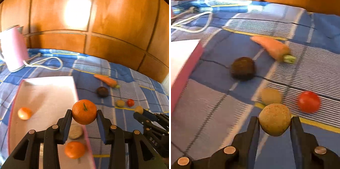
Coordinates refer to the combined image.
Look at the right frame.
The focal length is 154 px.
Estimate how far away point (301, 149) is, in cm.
8.0
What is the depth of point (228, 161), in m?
0.07
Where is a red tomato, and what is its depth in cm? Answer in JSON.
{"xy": [309, 101], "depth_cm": 18.2}
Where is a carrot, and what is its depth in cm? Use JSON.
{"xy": [271, 46], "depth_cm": 26.0}
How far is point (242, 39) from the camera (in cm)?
31.1
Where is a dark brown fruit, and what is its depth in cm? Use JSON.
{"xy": [243, 68], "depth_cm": 22.9}
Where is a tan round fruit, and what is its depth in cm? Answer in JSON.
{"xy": [275, 119], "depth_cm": 11.0}
